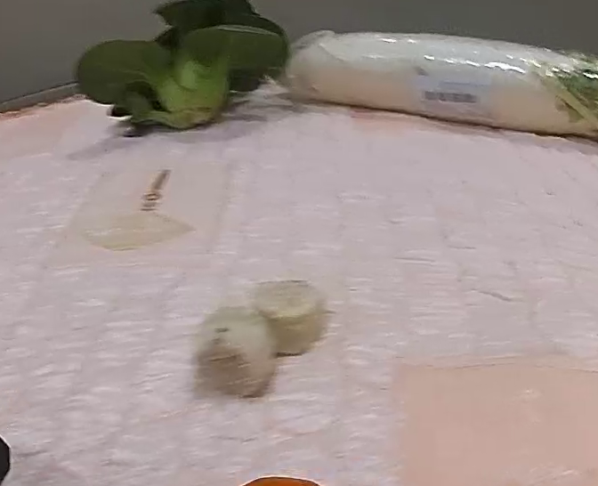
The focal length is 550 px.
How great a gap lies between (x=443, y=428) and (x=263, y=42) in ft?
1.137

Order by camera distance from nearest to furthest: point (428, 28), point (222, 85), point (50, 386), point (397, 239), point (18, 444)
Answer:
1. point (18, 444)
2. point (50, 386)
3. point (397, 239)
4. point (222, 85)
5. point (428, 28)

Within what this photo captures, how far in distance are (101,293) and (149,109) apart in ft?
0.753

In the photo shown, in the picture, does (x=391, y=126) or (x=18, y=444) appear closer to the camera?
(x=18, y=444)

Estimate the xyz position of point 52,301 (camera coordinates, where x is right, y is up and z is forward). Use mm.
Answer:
(-132, -26, 273)

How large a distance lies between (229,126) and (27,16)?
51.1cm

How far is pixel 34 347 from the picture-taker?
0.792 ft

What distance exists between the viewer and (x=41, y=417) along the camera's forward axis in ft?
0.663

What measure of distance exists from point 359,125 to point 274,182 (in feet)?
0.367

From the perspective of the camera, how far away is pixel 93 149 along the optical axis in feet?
1.516

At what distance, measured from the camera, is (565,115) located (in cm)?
37.5

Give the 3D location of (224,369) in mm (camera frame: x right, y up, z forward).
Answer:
(-27, -46, 196)

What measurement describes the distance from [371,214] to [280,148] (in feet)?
0.402

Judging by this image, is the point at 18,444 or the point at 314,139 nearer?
the point at 18,444

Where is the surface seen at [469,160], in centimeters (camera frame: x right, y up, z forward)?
(11.6, 6.1, 36.5)

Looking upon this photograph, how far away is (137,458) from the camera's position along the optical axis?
181mm

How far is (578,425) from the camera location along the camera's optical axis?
0.175 meters

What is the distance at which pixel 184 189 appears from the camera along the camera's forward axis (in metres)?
0.364

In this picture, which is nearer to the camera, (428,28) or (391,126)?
(391,126)

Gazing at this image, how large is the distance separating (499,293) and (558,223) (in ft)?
0.272

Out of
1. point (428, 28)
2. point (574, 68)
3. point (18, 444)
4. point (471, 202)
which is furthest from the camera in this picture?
point (428, 28)

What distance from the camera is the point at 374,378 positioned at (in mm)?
205

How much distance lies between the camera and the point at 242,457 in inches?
7.02
